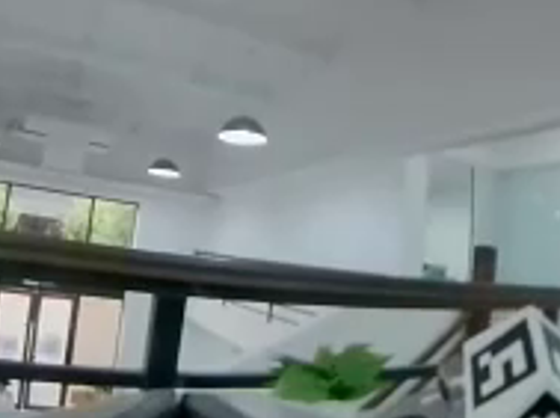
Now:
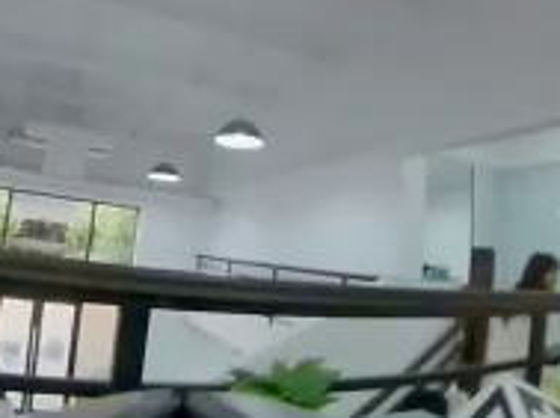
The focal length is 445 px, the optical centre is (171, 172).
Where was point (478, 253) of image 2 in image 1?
[480, 251]
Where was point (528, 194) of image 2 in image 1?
[528, 194]
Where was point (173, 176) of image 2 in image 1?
[173, 172]
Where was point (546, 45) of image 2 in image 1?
[551, 48]
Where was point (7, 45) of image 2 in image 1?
[10, 38]
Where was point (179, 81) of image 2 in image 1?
[181, 77]
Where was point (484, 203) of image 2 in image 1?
[484, 202]
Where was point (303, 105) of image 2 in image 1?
[305, 103]
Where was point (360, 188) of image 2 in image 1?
[361, 186]
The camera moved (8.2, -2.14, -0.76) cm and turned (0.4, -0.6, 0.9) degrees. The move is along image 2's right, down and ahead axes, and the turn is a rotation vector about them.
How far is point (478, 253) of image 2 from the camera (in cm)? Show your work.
Same point in image 1: (480, 251)
Lens distortion: too large to triangulate
Depth by eye: about 317.0 cm
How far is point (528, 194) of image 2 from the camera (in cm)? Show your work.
Same point in image 1: (528, 194)
Lens distortion: too large to triangulate
Depth by eye: about 441.9 cm
